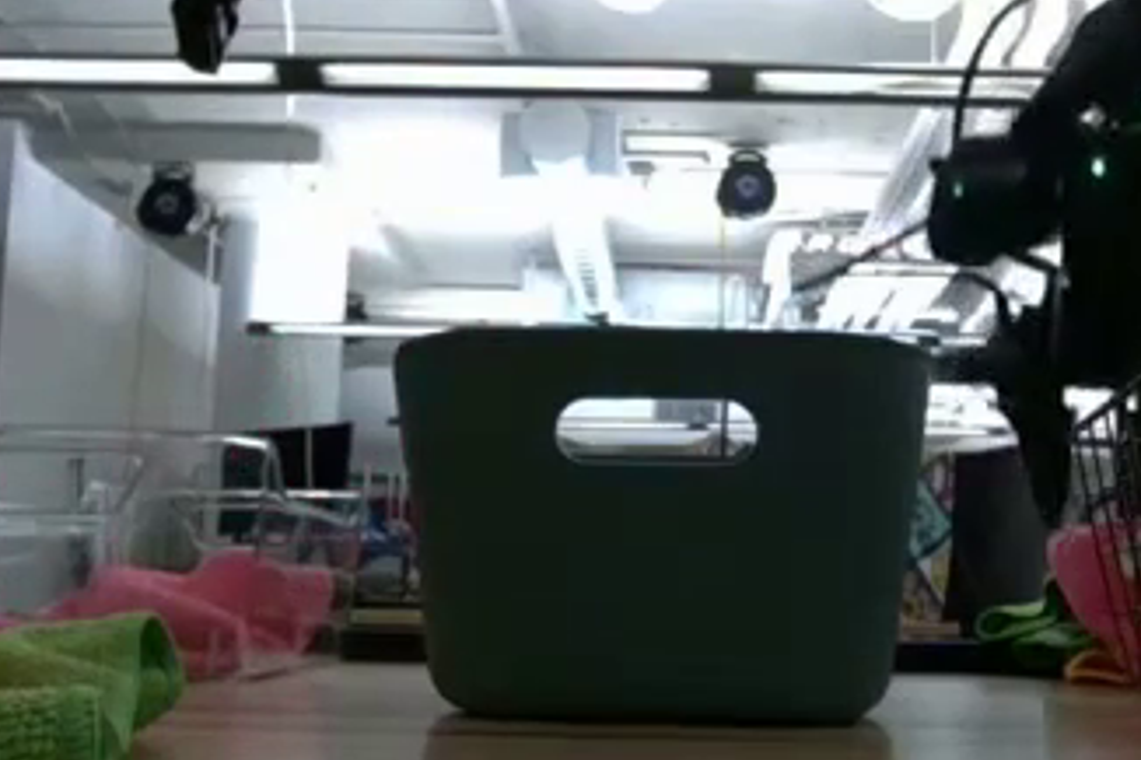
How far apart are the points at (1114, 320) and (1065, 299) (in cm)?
3.0
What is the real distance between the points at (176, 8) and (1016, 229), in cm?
45.5
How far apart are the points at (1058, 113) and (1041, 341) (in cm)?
12.1
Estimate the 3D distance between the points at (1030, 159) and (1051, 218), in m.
0.04
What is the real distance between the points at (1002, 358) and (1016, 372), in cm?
1.0
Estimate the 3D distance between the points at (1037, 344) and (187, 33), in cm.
47.9
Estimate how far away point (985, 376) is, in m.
0.59
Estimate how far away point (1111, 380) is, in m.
0.61
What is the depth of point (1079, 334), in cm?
60.8
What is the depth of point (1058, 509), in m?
0.62
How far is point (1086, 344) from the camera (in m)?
0.60
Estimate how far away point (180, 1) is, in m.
0.57
